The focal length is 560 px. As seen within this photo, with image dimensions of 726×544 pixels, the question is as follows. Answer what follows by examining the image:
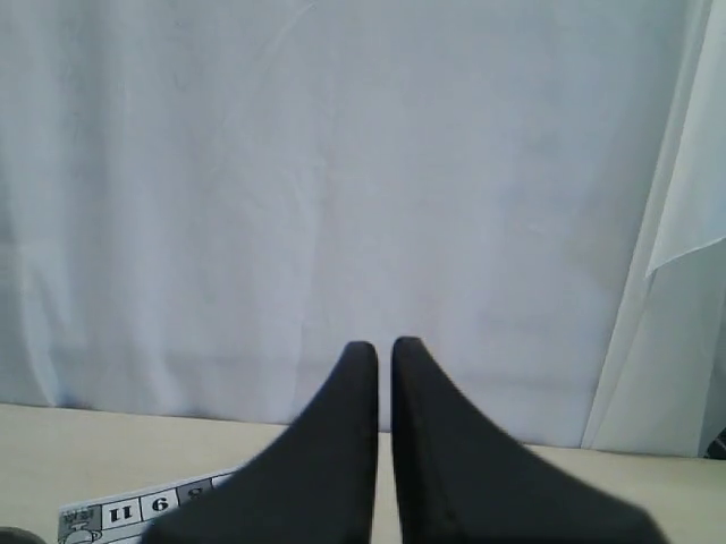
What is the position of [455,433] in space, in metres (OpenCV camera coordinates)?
(0.013, 0.025, 0.077)

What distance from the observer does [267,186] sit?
0.833 meters

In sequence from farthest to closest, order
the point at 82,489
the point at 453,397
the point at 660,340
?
the point at 660,340, the point at 82,489, the point at 453,397

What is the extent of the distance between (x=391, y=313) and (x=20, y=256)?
0.591 meters

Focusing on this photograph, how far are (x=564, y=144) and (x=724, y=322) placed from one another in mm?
357

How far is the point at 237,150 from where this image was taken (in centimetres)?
81.9

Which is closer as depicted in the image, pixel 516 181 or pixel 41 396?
pixel 516 181

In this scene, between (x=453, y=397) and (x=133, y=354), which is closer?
(x=453, y=397)

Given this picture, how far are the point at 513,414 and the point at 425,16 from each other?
620mm

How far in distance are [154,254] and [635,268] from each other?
0.723 metres

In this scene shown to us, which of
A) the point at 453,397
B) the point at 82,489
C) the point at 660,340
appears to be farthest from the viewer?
the point at 660,340

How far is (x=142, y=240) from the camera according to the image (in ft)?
2.855

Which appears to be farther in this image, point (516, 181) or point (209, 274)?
point (209, 274)

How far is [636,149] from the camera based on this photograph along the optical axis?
78.3cm

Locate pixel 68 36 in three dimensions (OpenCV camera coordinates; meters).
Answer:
(-0.407, -0.296, 0.784)

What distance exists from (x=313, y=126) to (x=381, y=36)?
0.153m

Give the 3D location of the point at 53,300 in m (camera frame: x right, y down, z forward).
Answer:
(-0.495, 0.082, 0.907)

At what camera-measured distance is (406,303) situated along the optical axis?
87.1cm

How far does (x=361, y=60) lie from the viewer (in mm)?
771

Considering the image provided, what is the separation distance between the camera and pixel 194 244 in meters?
0.867

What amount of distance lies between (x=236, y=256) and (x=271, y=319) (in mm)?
115

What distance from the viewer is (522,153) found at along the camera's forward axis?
79.6 cm

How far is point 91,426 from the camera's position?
902mm
